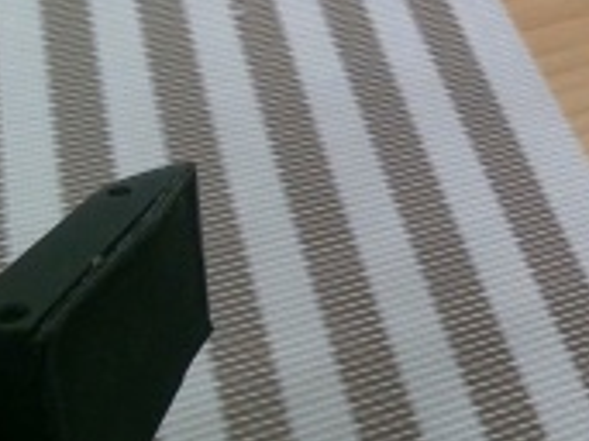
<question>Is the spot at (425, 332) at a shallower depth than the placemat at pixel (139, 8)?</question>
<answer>Yep</answer>
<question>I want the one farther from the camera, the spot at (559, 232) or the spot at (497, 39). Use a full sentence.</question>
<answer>Checking the spot at (559, 232) against the spot at (497, 39), the farther from the camera turns out to be the spot at (497, 39).</answer>
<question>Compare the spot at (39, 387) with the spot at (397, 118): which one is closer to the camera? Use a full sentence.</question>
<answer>Depth-wise, of the spot at (39, 387) and the spot at (397, 118), the nearer is the spot at (39, 387).</answer>
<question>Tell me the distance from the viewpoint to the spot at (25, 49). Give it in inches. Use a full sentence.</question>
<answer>Seen from the camera, the spot at (25, 49) lies at a depth of 7.5 inches.</answer>
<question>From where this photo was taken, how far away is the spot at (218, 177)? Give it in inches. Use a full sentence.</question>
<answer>The range from the camera to the spot at (218, 177) is 6.8 inches.</answer>
